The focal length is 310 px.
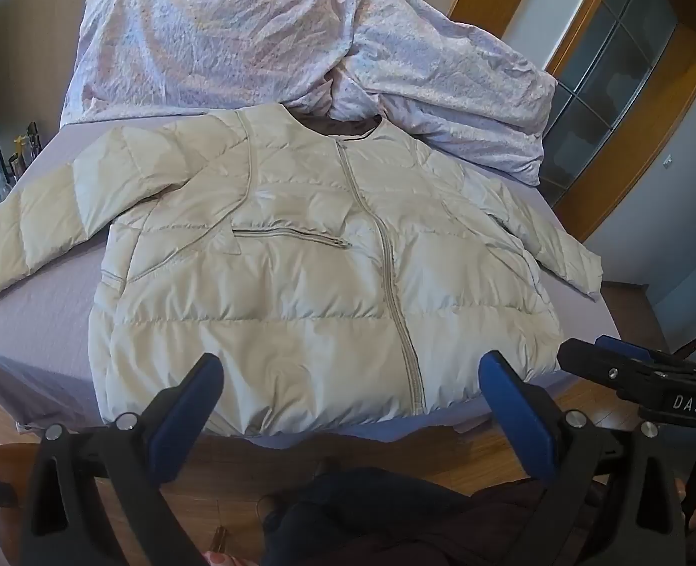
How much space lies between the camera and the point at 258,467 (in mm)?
824

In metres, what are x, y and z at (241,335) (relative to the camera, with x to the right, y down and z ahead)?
(-0.082, 0.040, 0.226)

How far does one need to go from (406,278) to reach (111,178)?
364 mm

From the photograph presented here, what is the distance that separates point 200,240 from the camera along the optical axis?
0.854 ft

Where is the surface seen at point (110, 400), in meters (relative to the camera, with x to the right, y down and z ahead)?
(-0.172, 0.087, 0.162)

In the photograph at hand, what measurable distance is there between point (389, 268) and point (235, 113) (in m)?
0.383

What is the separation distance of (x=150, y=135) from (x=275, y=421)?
37.9 centimetres

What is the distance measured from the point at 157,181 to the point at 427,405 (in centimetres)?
36.3

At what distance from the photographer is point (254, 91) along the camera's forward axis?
1.579ft

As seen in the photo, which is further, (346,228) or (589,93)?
(589,93)

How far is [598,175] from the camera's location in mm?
1189

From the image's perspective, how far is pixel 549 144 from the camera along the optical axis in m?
1.215

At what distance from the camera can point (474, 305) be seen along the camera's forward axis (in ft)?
1.031

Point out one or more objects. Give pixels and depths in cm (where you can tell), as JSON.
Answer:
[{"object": "wood-framed door", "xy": [630, 69]}, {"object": "cream puffer jacket", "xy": [305, 274], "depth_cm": 27.0}, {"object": "crumpled pink-white duvet", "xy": [280, 44], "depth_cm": 44.0}, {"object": "lilac bed", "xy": [45, 295]}]

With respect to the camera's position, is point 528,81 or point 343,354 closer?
point 343,354

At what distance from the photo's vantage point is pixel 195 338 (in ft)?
0.689

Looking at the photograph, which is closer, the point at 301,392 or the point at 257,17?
the point at 301,392

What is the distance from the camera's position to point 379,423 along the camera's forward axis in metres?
0.266
